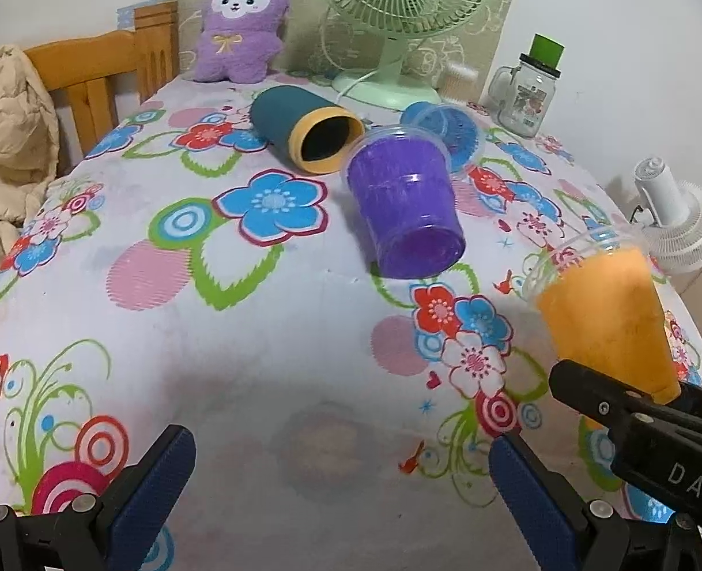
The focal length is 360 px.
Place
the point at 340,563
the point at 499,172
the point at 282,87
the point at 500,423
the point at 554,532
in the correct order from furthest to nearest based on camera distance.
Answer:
the point at 499,172 > the point at 282,87 > the point at 500,423 > the point at 340,563 > the point at 554,532

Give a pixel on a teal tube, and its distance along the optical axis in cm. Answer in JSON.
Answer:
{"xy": [304, 126], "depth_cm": 25.3}

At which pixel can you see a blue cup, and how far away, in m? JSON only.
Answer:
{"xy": [442, 123], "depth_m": 0.321}

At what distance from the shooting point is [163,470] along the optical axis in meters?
0.08

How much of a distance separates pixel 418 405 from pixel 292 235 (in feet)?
0.45

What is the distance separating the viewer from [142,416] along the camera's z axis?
135 millimetres

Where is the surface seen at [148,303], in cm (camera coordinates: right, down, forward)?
(-11.5, 0.7, 17.8)

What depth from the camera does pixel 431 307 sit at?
0.691 feet

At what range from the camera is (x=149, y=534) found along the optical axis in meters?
0.06

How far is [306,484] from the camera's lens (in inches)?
5.15

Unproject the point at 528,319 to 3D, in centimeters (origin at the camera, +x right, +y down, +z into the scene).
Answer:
(12.1, 2.1, 22.0)

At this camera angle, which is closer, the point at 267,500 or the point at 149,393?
the point at 267,500

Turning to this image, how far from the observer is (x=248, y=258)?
21.3 centimetres

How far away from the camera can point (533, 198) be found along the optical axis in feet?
1.15

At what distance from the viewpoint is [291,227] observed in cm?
23.9

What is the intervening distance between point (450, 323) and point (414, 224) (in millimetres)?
64

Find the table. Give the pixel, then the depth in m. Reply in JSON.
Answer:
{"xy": [221, 361], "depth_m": 0.163}

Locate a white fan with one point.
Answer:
(678, 224)

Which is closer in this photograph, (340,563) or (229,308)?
(340,563)

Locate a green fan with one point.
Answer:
(395, 10)

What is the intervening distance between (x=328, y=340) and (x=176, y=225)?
13.8cm

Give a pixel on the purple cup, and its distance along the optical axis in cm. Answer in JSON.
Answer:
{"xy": [404, 206], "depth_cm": 19.2}

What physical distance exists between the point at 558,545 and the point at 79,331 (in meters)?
0.23
